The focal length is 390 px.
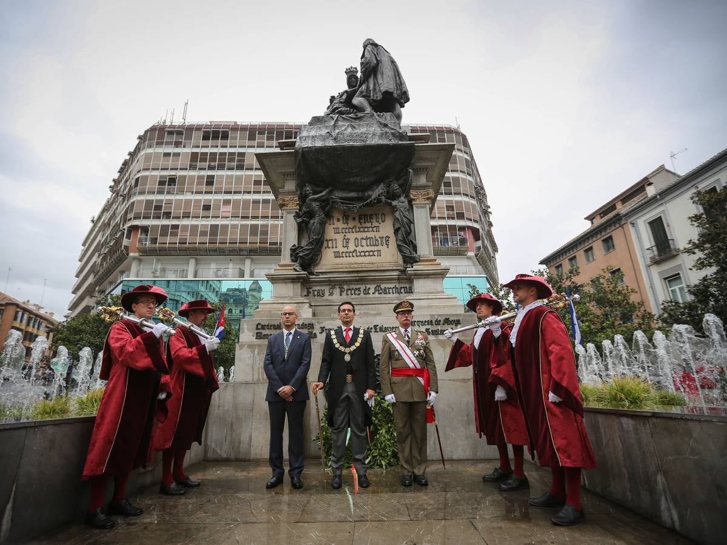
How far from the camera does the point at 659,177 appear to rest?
31972 millimetres

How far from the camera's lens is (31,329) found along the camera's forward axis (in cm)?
6961

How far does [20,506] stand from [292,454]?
7.87 ft

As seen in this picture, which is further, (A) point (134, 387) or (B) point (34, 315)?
(B) point (34, 315)

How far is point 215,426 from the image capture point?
572 cm

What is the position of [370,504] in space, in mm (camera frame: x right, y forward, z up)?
(60, 3757, -2240)

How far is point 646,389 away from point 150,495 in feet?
18.3

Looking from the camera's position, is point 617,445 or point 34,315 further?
point 34,315

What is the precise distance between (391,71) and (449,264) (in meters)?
32.7

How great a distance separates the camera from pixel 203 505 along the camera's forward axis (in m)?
3.74

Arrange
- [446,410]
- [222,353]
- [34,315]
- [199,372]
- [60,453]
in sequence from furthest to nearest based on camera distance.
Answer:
[34,315]
[222,353]
[446,410]
[199,372]
[60,453]

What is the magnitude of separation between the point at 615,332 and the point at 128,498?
66.4ft

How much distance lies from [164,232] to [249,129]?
15.6m

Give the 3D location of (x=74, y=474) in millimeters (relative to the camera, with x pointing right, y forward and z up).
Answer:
(-2583, 3375, -1797)

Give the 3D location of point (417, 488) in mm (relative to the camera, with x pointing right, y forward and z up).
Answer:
(572, 4232, -2342)

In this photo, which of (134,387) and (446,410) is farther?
(446,410)

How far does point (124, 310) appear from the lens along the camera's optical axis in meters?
4.02

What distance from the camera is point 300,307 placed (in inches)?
264

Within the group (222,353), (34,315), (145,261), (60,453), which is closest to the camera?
(60,453)

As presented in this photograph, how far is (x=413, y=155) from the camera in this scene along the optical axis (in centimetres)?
766

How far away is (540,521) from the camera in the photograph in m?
3.36

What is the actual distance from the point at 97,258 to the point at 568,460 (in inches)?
2518

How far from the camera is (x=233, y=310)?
39499 mm
